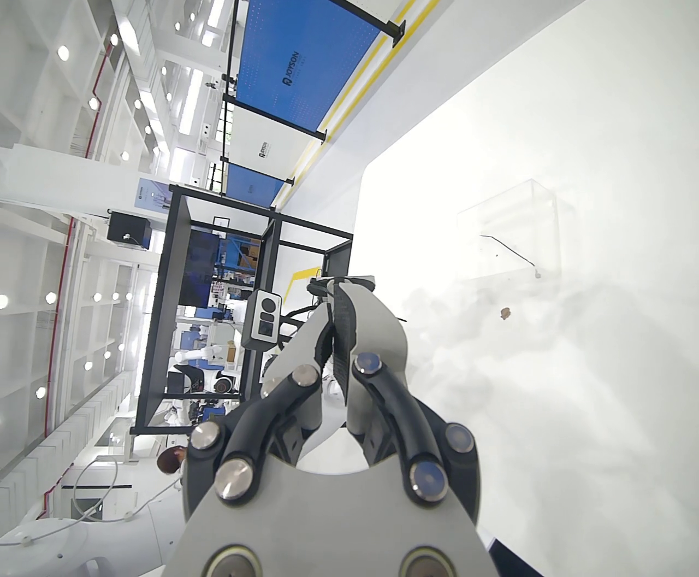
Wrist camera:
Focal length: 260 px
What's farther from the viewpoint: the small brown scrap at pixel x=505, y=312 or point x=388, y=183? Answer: point x=388, y=183
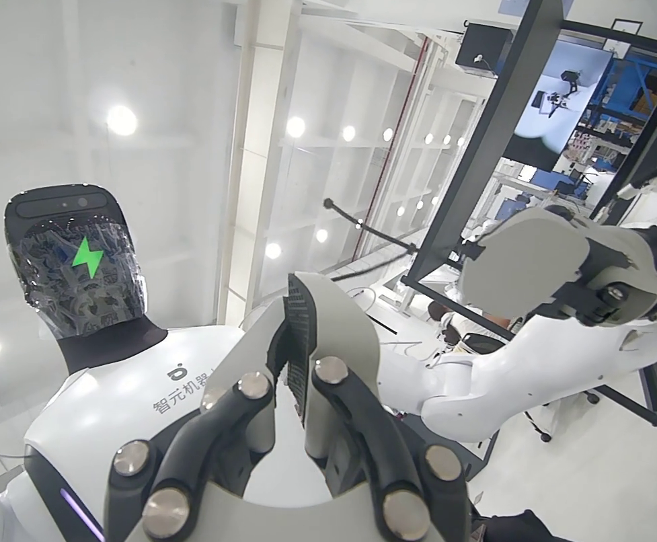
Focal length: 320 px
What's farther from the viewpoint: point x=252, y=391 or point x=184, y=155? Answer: point x=184, y=155
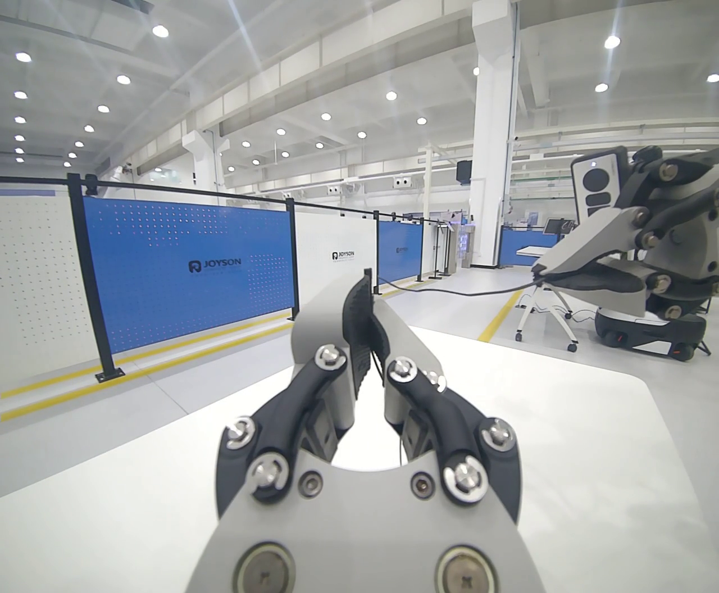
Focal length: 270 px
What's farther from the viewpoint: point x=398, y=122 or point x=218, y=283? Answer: point x=398, y=122
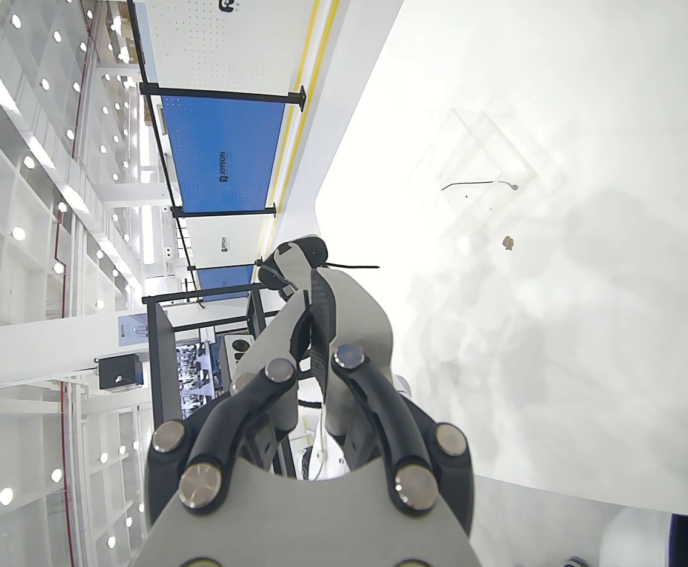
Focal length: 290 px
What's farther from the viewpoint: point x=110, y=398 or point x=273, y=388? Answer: point x=110, y=398
